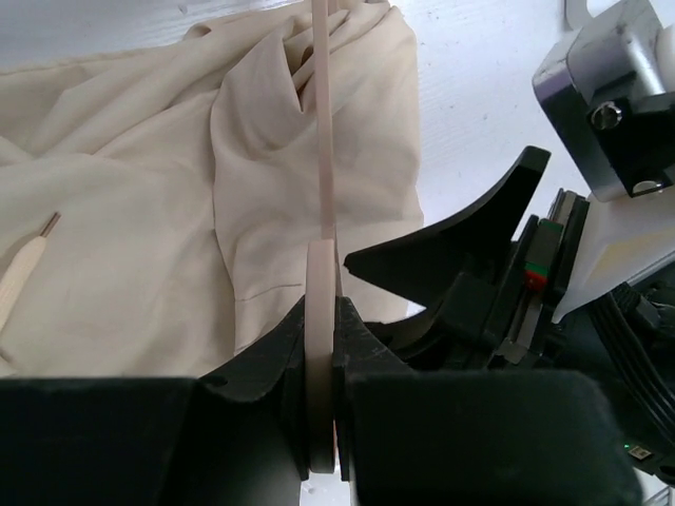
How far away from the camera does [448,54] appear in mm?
308

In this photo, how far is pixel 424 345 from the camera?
0.14 metres

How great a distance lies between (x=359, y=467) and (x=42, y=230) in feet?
0.79

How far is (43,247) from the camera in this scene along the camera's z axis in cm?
20.8

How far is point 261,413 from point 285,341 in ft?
0.17

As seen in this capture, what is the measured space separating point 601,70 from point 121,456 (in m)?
0.12

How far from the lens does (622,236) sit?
121 millimetres

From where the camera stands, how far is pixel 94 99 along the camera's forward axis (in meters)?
0.23

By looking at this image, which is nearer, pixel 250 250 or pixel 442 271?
pixel 442 271

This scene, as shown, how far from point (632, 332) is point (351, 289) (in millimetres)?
200

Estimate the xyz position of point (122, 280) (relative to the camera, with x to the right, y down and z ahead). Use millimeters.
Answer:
(-125, 13, 236)

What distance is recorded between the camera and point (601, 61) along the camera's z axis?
9.6 cm

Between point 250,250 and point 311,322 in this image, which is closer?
point 311,322

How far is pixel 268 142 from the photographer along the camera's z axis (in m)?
0.27

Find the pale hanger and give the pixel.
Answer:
(325, 148)

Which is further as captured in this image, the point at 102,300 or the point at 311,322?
the point at 102,300

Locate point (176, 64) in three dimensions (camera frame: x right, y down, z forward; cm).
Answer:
(-9.8, -11.6, 24.4)

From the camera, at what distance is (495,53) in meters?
0.32
